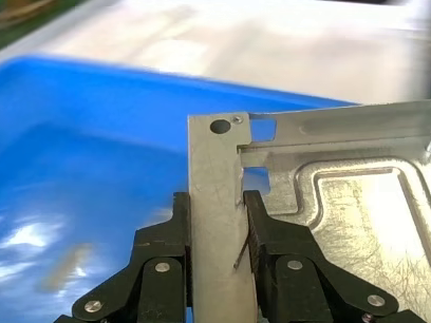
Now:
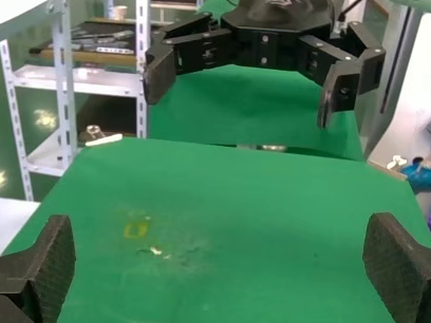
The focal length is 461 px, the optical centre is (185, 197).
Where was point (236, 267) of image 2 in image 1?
out of view
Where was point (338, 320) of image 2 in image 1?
out of view
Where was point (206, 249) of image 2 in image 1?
out of view
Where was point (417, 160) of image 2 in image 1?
out of view
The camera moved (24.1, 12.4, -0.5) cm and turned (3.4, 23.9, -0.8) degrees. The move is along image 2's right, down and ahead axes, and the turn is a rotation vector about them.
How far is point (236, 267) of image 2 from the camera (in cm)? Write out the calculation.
Match in image 1: out of view, so can't triangulate
Depth: about 60.4 cm
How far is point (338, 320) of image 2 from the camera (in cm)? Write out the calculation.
Match in image 1: out of view, so can't triangulate
Depth: about 54.0 cm
